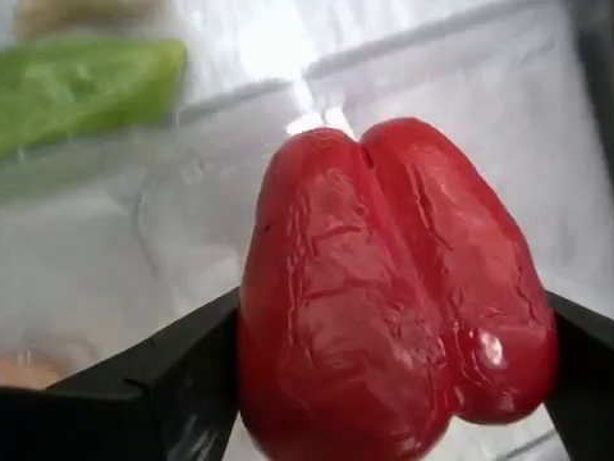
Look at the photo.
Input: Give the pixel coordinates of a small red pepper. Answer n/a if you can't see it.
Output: <395, 288>
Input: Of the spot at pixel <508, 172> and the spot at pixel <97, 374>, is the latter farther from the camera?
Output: nope
